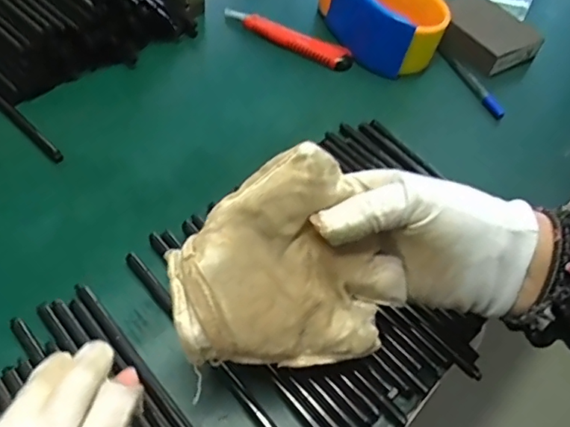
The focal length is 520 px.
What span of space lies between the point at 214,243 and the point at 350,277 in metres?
0.072

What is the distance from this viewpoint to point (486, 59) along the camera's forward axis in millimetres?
499

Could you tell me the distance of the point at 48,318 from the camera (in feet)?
1.031

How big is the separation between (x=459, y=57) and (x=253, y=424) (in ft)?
1.296

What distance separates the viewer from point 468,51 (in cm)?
50.8

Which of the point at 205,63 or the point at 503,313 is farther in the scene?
the point at 205,63

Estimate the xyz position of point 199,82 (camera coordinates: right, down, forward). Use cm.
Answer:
(-7.6, -11.7, 46.3)

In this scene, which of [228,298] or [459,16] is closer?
[228,298]

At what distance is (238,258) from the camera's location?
0.242 m

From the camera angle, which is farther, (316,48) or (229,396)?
(316,48)

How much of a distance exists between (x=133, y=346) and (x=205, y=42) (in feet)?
1.028

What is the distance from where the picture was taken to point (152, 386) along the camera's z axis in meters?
0.293

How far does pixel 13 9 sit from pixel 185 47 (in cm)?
14.9

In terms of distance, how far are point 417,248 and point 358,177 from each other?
0.050 meters

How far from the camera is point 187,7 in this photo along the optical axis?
50.5 centimetres

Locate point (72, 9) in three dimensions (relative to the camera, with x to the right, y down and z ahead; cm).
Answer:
(-17.9, -17.2, 43.5)

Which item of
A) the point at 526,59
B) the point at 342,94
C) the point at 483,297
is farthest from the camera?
the point at 526,59

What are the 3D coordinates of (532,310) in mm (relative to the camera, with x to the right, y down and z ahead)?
(126, 49, 268)

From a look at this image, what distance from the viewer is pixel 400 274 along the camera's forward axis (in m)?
0.275

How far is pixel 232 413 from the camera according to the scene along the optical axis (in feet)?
0.970

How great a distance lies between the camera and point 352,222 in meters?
0.243

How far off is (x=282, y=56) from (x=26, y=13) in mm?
224

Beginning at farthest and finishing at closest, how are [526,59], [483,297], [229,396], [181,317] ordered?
[526,59] > [229,396] > [483,297] > [181,317]
